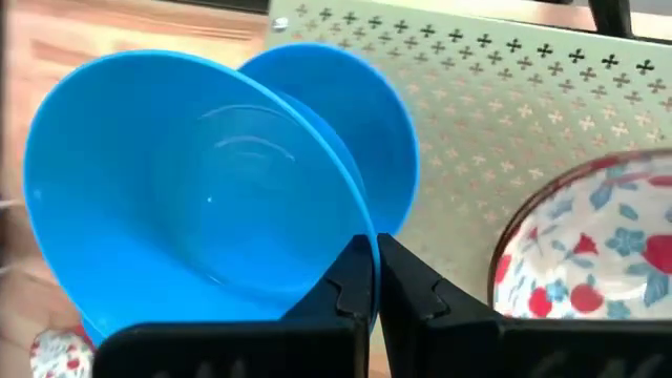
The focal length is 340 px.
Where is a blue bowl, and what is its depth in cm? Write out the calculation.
Location: (309, 71)
Endpoints: (287, 45), (414, 193)
Apparent size = sqrt((414 - 287)**2 + (193 - 45)**2) = 195 px
Actual size ~ 9.3 cm
Distance = focal length * actual size / apparent size = 340 * 9.3 / 195 = 16.2 cm
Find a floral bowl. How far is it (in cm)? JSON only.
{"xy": [559, 277], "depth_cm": 17.6}
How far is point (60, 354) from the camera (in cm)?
46.4
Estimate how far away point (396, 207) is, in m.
0.17
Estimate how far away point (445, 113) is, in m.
0.20
